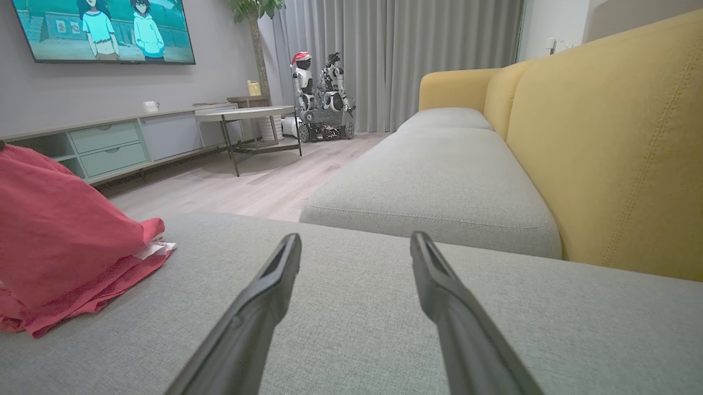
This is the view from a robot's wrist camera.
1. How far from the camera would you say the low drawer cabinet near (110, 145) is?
1.76 m.
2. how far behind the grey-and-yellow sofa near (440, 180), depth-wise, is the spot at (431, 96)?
1.97 m.
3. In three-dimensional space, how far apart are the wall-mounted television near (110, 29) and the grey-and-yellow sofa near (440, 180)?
2.59 m.
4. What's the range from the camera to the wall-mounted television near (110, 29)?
1.82 m.
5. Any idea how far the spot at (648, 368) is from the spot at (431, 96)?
2.80 m.
